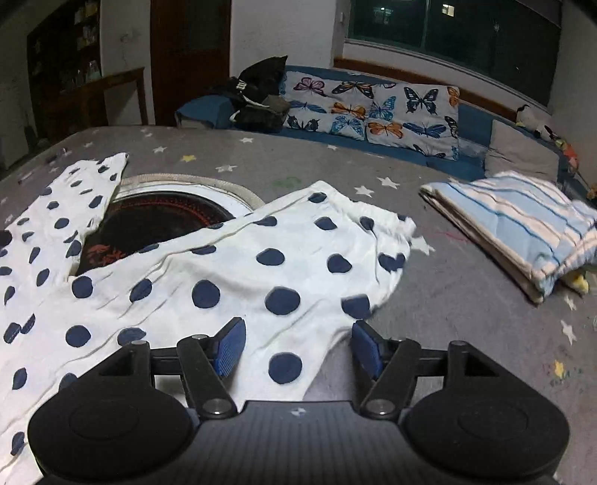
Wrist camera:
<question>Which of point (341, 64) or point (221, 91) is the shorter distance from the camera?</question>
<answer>Point (221, 91).</answer>
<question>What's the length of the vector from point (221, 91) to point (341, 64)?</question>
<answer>1.00 m.</answer>
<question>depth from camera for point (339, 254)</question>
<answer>0.22 m.</answer>
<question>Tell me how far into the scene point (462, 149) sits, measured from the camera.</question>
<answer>1.48 m.</answer>
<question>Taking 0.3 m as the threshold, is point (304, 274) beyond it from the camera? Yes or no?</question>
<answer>No.</answer>
